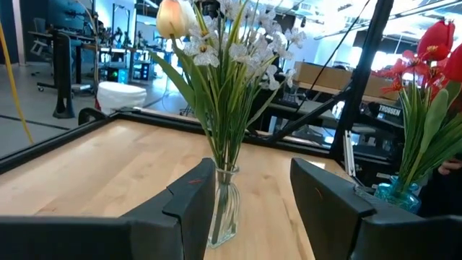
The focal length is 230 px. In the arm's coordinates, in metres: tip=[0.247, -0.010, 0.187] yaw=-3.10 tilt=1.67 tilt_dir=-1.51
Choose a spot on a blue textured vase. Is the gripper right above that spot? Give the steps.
Blue textured vase: at (401, 198)
Spot straight below the gripper: below the image
Gap right in the image ≈ 0.242 m
Gap up in the image ≈ 0.190 m
Image right, in the arm's axes = (cos(yaw), sin(yaw)) = (cos(-3.10), sin(-3.10)) = (-0.999, -0.042)
Image up, in the arm's axes = (-sin(yaw), cos(yaw)) = (0.042, -0.999)
Move = gap right × image right + gap up × image up = 0.242 × (-0.999, -0.042) + 0.190 × (0.042, -0.999) = (-0.234, -0.200) m
Target = tip + move = (0.247, -0.010) + (-0.234, -0.200) = (0.013, -0.210) m
Length of the move = √((-0.234)² + (-0.200)²) = 0.308 m
Lined up (within 0.02 m)? 0.308 ≥ 0.02, so no
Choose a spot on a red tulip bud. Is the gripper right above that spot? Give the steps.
Red tulip bud: at (435, 43)
Spot straight below the gripper: below the image
Gap right in the image ≈ 0.208 m
Gap up in the image ≈ 0.188 m
Image right, in the arm's axes = (cos(yaw), sin(yaw)) = (cos(-3.10), sin(-3.10)) = (-0.999, -0.042)
Image up, in the arm's axes = (-sin(yaw), cos(yaw)) = (0.042, -0.999)
Move = gap right × image right + gap up × image up = 0.208 × (-0.999, -0.042) + 0.188 × (0.042, -0.999) = (-0.200, -0.197) m
Target = tip + move = (0.247, -0.010) + (-0.200, -0.197) = (0.047, -0.207) m
Length of the move = √((-0.200)² + (-0.197)²) = 0.281 m
Lined up (within 0.02 m)? 0.281 ≥ 0.02, so no
